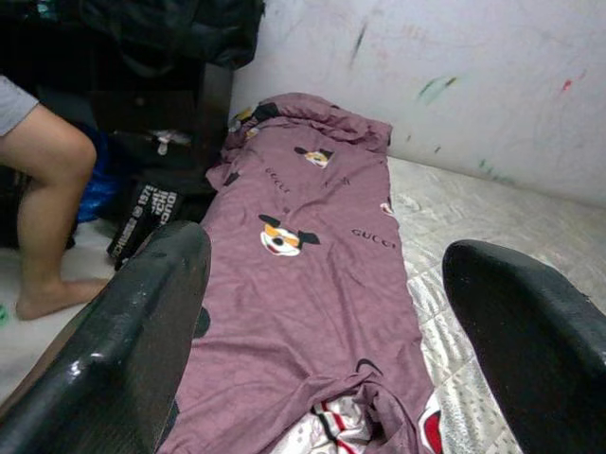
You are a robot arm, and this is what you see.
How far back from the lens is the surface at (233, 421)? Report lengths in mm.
432
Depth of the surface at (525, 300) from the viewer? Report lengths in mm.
70
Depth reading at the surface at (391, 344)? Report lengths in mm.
593
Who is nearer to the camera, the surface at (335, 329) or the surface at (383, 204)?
surface at (335, 329)
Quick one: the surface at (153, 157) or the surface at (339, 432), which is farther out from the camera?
surface at (153, 157)
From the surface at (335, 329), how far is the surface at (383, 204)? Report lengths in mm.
484
